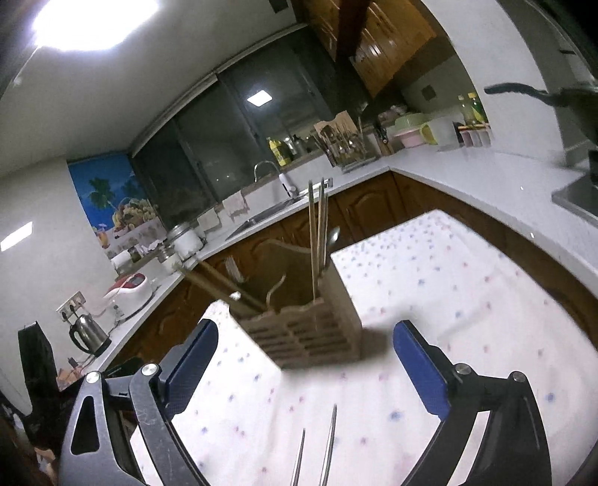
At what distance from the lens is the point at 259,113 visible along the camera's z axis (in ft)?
5.662

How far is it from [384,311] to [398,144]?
151.4 cm

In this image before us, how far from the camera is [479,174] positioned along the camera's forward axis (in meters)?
0.466

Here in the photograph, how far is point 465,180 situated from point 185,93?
2.367 metres

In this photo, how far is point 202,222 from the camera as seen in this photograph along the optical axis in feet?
6.565

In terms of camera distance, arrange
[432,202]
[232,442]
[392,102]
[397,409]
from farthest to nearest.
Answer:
[392,102] > [432,202] > [232,442] > [397,409]

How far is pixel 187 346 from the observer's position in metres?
0.086

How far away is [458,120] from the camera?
936 mm

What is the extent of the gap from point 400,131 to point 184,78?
1.876 m

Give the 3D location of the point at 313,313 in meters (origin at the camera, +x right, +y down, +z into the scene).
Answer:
(0.011, 0.066, 0.263)

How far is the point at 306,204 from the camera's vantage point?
4.204ft

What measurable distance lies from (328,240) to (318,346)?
142mm

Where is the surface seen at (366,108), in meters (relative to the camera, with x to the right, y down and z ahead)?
(0.519, -1.238, 1.586)

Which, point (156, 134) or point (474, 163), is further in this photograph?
point (156, 134)

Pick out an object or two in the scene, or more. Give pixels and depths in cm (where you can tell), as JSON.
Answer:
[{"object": "kettle", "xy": [88, 333]}, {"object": "holder", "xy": [310, 333], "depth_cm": 28.3}, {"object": "spoon", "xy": [333, 239]}]

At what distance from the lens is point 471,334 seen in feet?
0.715

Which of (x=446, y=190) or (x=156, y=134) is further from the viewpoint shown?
(x=156, y=134)

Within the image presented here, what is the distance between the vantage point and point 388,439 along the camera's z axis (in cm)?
16.9
